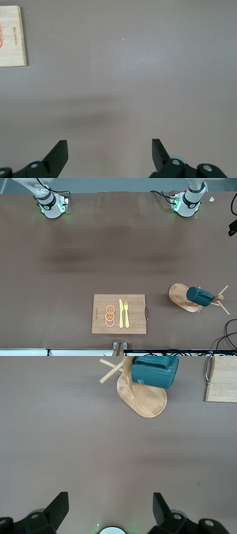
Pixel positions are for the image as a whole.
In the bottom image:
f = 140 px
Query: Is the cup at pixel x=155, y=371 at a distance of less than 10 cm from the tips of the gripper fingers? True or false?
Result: False
